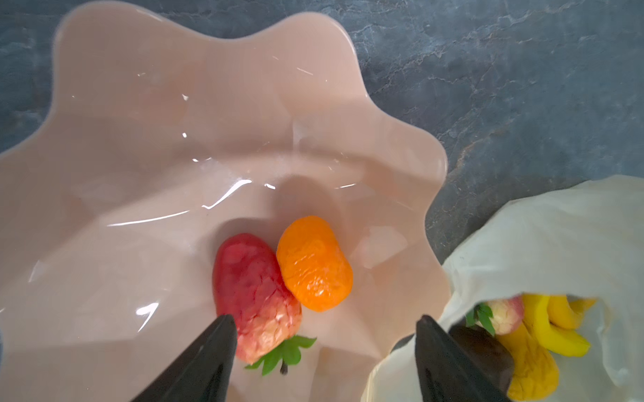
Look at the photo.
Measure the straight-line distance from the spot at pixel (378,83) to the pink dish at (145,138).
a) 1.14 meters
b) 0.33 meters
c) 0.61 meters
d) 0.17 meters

d) 0.17 meters

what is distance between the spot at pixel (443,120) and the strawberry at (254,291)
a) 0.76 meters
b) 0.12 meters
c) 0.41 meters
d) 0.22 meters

d) 0.22 meters

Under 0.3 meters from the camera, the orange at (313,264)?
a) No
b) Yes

b) Yes

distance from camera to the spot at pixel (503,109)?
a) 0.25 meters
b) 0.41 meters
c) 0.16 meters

a) 0.25 meters

